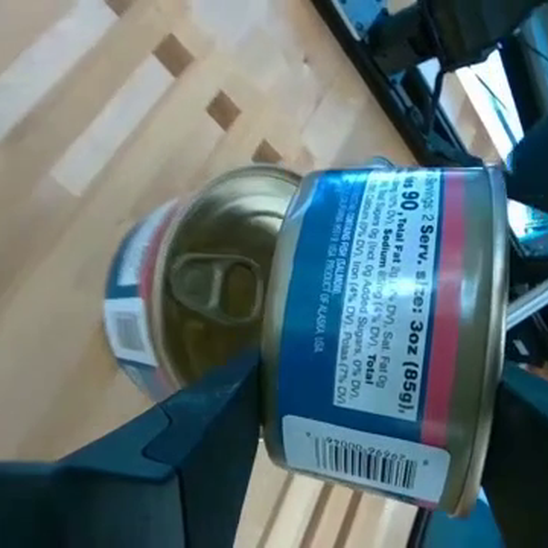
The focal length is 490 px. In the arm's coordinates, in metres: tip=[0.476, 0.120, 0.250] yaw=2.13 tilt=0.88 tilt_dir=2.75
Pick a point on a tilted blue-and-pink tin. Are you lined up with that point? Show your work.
Tilted blue-and-pink tin: pixel (384, 329)
Where the gripper would land if lowered vertically: (149, 354)
Offset right in the image ≈ -0.016 m, ignoring height (the point only appears right of the landing spot because of the viewpoint)
Offset up in the image ≈ 0.006 m
Image right, in the arm's axes = (cos(yaw), sin(yaw)) = (cos(2.13), sin(2.13)) = (-0.531, 0.848)
Image up, in the arm's axes = (-sin(yaw), cos(yaw)) = (-0.848, -0.531)
Move = offset right * image right + offset up * image up = -0.016 * (-0.531, 0.848) + 0.006 * (-0.848, -0.531) = (0.003, -0.017) m
Target = tip + move = (0.476, 0.120) + (0.003, -0.017) = (0.479, 0.103) m
Distance to move = sqrt(0.003^2 + (-0.017)^2) = 0.017 m
Lined up (within 0.02 m)? 0.017 < 0.02, so yes
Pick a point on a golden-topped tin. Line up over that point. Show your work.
Golden-topped tin: pixel (200, 297)
Where the gripper would land if lowered vertically: (149, 354)
Offset right in the image ≈ -0.008 m, ignoring height (the point only appears right of the landing spot because of the viewpoint)
Offset up in the image ≈ 0.017 m
Image right, in the arm's axes = (cos(yaw), sin(yaw)) = (cos(2.13), sin(2.13)) = (-0.531, 0.848)
Image up, in the arm's axes = (-sin(yaw), cos(yaw)) = (-0.848, -0.531)
Move = offset right * image right + offset up * image up = -0.008 * (-0.531, 0.848) + 0.017 * (-0.848, -0.531) = (-0.010, -0.016) m
Target = tip + move = (0.476, 0.120) + (-0.010, -0.016) = (0.466, 0.104) m
Distance to move = sqrt((-0.010)^2 + (-0.016)^2) = 0.019 m
Lined up before the move (within 0.02 m)? 0.019 < 0.02, so yes
